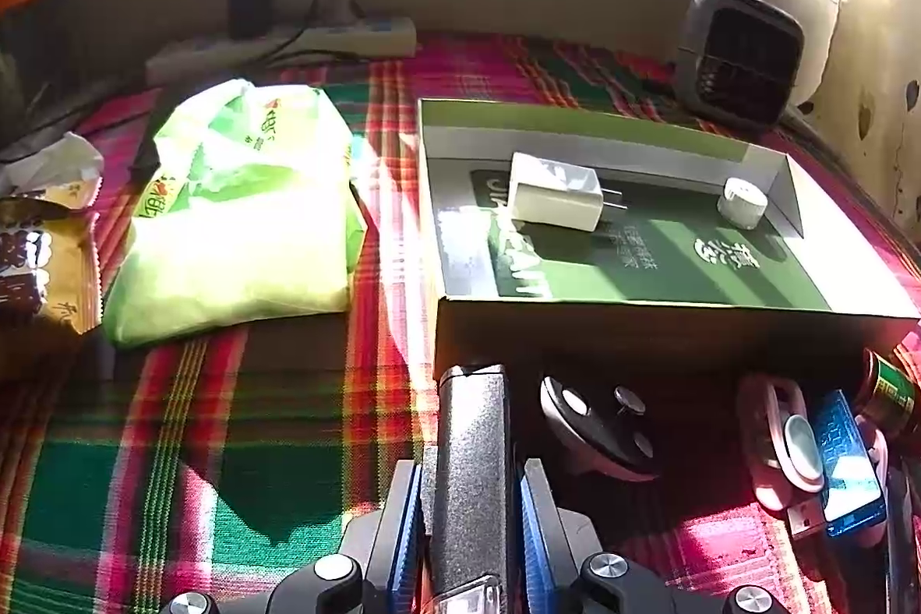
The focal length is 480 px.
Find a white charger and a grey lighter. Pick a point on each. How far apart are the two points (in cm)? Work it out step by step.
White charger: pixel (556, 191), depth: about 19.6 cm
Grey lighter: pixel (472, 484), depth: about 10.6 cm
Offset in the image plane: about 10.6 cm
Depth offset = 19.6 - 10.6 = 9.0 cm
Distance = sqrt(offset in the image plane^2 + depth offset^2) = sqrt(10.6^2 + 9.0^2) = 13.9 cm
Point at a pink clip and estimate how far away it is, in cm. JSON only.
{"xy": [774, 444], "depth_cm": 12.9}
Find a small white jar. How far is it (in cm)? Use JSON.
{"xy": [742, 203], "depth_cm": 22.7}
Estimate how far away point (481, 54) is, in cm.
39.4
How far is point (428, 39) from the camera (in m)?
0.418
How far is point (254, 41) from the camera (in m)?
0.335
